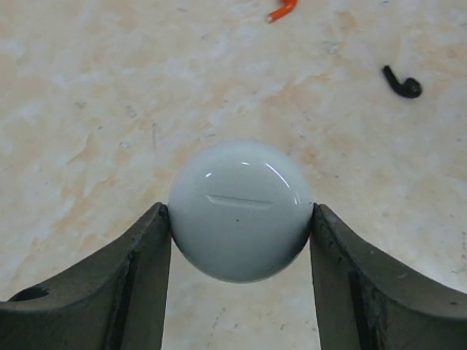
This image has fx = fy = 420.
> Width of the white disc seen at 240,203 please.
4.6 centimeters
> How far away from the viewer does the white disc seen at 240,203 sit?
13.1 centimeters
